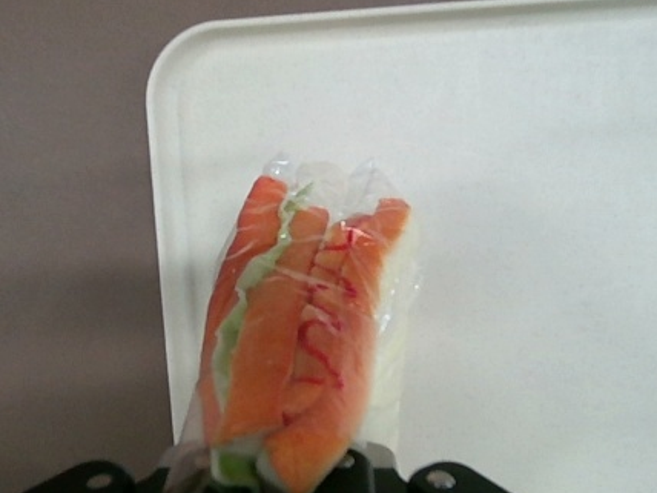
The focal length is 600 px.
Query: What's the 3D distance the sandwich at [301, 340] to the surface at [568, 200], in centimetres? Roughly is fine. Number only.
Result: 18
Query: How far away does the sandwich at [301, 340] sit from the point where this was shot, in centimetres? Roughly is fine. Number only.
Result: 13
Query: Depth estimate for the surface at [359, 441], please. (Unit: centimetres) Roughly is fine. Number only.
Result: 12
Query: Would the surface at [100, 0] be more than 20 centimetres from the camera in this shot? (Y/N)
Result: Y.
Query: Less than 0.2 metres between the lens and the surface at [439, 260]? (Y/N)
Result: N.
